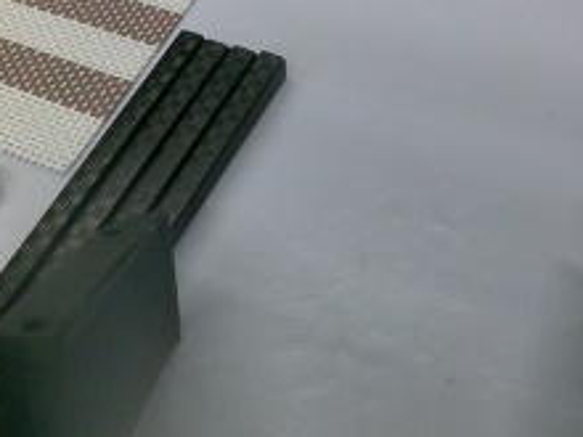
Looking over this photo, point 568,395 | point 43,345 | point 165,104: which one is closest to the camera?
point 43,345

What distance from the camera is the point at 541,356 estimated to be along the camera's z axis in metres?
0.098

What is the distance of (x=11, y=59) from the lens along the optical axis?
0.452 feet

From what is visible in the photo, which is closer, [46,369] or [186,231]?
[46,369]

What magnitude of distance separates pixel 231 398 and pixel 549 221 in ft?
0.225

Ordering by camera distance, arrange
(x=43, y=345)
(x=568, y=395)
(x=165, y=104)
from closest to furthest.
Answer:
(x=43, y=345) < (x=568, y=395) < (x=165, y=104)

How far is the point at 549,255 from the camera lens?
106 mm

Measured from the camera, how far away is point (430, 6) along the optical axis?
0.453ft

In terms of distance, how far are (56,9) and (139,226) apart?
86mm

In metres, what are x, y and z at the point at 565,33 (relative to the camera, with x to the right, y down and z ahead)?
(0.066, -0.044, 0.132)

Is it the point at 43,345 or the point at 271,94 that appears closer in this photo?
the point at 43,345

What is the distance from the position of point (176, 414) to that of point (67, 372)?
3.8cm

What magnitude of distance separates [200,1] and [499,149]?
0.266ft

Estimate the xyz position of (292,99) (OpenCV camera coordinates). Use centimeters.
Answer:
(0.1, -2.6, 12.7)

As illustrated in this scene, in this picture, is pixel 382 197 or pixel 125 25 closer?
pixel 382 197

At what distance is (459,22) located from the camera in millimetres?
135

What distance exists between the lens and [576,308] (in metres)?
0.101

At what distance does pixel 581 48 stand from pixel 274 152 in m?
0.077

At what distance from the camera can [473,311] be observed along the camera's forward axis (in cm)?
10.2

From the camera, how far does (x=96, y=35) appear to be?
140 mm

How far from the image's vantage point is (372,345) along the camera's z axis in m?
0.101

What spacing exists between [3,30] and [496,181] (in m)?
0.120

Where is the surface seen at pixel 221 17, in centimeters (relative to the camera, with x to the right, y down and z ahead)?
(-1.7, -4.9, 14.0)
